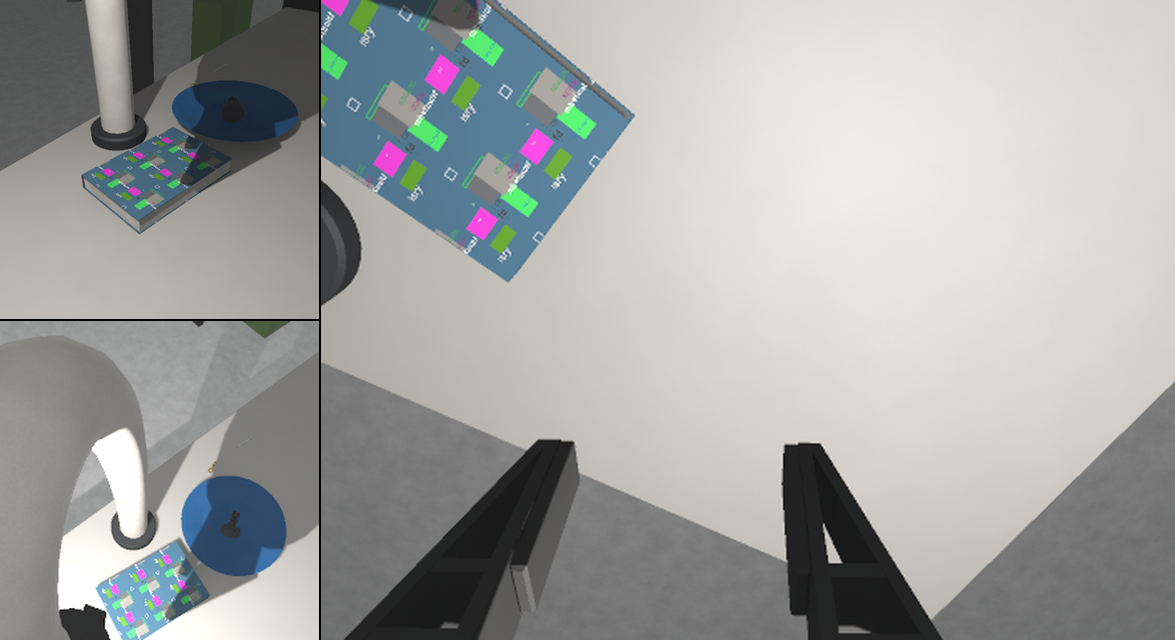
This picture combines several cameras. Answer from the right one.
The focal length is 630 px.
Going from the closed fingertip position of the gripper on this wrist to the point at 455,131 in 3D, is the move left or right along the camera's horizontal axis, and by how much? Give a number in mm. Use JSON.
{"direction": "left", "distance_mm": 141}

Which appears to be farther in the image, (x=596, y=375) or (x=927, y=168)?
(x=596, y=375)

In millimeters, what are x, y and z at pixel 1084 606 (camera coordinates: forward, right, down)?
(1875, 999, 855)

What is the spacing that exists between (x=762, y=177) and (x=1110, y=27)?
0.203 m

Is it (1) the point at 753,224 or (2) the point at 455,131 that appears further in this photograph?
(1) the point at 753,224

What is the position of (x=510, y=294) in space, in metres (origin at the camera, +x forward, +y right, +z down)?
(0.393, -0.148, -0.016)

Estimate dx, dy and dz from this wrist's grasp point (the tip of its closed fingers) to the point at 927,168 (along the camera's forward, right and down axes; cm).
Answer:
(26.3, 11.6, -11.2)

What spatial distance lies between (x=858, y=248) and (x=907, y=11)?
133 millimetres

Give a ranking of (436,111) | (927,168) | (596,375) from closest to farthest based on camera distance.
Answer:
(436,111)
(927,168)
(596,375)

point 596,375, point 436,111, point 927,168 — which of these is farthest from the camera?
point 596,375

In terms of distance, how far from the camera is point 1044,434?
1.488 feet

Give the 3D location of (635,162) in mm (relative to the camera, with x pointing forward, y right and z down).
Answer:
(361, -64, -90)

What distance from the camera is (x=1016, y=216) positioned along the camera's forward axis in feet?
1.254

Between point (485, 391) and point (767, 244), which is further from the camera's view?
point (485, 391)

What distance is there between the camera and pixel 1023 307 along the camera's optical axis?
16.11 inches

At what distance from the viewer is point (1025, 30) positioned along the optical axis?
338mm

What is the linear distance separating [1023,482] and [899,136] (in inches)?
11.03

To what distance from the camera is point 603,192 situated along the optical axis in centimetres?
36.8

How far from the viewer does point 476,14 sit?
12.00 inches

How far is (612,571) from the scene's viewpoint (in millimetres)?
1747

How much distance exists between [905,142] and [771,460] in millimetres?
236

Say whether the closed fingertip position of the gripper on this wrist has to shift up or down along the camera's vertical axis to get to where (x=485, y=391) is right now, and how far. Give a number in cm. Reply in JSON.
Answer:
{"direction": "down", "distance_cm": 2.4}

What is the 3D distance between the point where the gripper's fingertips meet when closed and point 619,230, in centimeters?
29.1

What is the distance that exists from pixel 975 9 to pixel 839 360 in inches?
8.63

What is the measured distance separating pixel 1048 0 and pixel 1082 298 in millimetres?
182

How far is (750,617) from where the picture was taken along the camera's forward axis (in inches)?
72.65

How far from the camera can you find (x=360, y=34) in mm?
307
